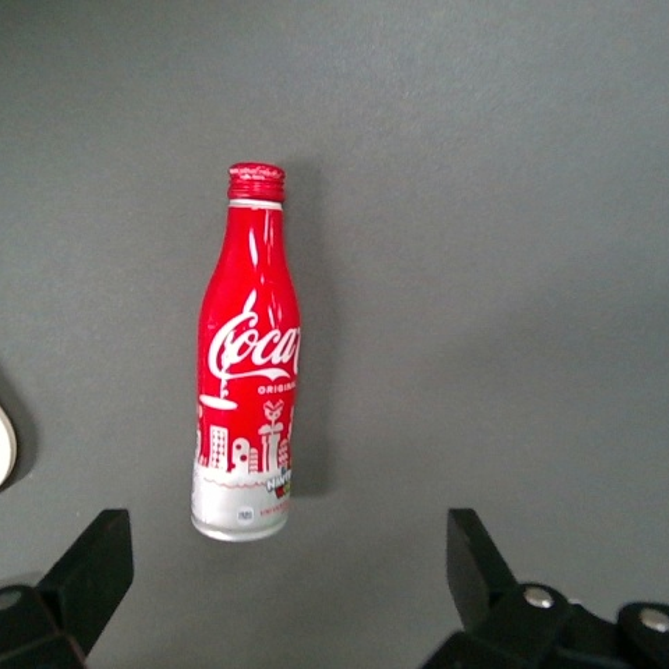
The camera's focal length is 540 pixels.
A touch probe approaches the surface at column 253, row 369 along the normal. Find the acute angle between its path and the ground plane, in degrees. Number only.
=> 71
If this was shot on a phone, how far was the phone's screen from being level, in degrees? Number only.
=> 8
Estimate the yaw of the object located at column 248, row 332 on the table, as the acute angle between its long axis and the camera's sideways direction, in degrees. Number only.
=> 86
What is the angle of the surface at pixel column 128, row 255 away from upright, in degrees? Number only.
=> 90
